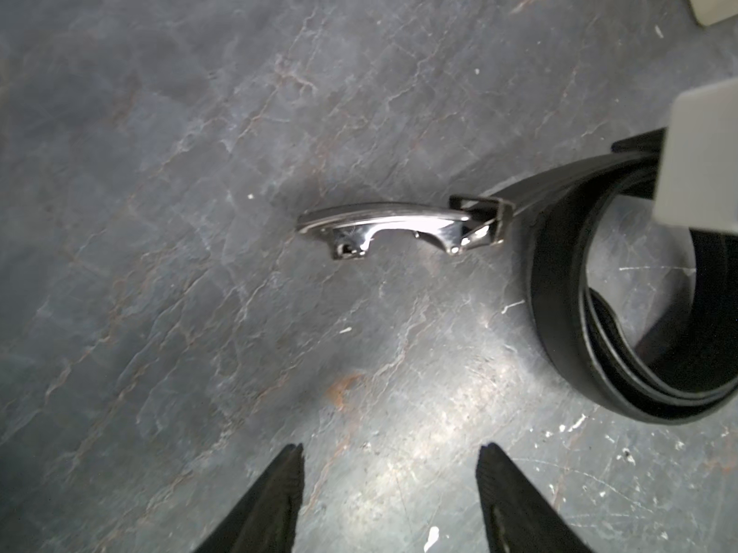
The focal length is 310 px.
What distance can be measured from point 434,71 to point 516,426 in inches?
7.25

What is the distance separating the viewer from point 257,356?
0.466 feet

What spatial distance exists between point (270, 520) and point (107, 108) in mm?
162

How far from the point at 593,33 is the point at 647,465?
9.86 inches

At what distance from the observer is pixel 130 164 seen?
0.14 m

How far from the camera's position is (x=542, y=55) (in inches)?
7.02

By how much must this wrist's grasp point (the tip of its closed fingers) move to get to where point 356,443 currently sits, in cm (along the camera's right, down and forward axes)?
(-1.2, 2.2, 5.2)

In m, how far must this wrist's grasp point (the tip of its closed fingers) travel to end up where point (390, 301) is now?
0.07

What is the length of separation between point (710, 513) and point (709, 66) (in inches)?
11.01

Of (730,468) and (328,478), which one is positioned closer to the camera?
(328,478)

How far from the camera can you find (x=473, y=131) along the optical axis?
0.17m

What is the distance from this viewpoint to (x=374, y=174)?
0.16 m

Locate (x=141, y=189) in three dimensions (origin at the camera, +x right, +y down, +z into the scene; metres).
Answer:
(-0.096, -0.035, 0.139)

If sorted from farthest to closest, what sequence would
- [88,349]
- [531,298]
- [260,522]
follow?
1. [531,298]
2. [88,349]
3. [260,522]

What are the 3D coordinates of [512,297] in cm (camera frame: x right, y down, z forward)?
(7.9, 1.1, 16.5)

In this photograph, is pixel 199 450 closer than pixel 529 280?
Yes

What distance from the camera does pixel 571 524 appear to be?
0.16 meters

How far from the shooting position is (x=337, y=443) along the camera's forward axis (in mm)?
145

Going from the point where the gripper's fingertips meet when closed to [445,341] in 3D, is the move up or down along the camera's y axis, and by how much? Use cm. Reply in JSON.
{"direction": "up", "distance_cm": 2.0}

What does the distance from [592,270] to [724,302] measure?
3.27 inches

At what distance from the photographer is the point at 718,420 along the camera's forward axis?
0.18m

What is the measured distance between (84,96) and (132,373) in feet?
0.36

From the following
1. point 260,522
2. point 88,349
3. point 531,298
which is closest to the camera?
point 260,522

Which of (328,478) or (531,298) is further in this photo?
(531,298)

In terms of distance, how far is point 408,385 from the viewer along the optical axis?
0.15 m

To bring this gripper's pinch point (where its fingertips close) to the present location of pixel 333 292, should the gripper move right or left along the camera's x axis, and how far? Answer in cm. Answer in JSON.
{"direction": "left", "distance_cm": 2.3}

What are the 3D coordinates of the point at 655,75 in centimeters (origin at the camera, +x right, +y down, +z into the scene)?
(19.0, -12.5, 19.2)
